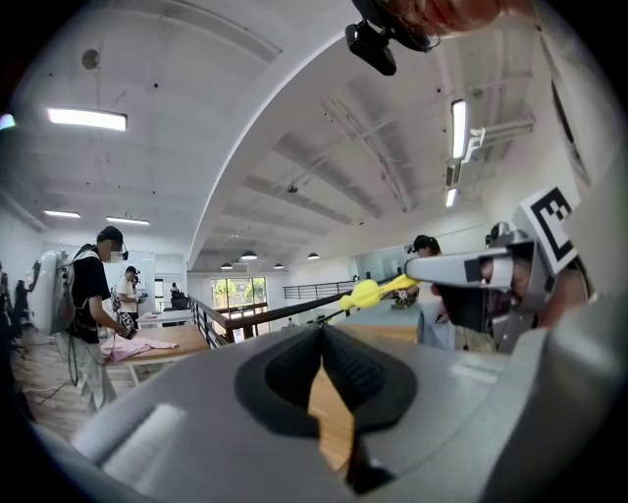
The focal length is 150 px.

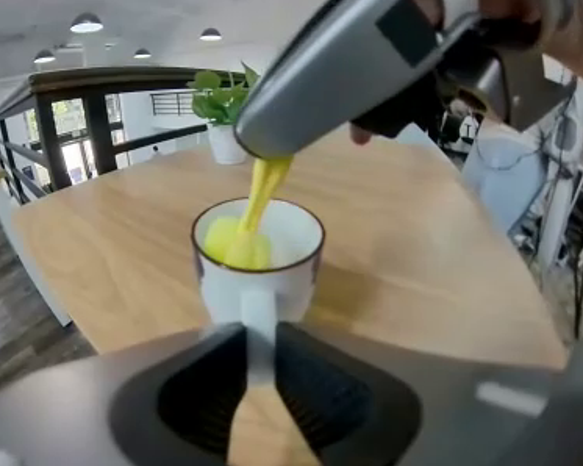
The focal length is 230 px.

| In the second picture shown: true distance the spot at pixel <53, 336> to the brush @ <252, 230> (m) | 1.34 |
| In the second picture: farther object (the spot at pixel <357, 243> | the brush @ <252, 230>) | spot at pixel <357, 243> |
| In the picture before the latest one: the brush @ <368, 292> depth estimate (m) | 0.17 |
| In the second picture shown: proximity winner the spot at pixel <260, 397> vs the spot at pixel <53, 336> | spot at pixel <260, 397> |
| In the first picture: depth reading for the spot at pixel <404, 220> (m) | 5.27 |
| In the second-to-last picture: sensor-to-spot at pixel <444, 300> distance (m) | 0.14 |
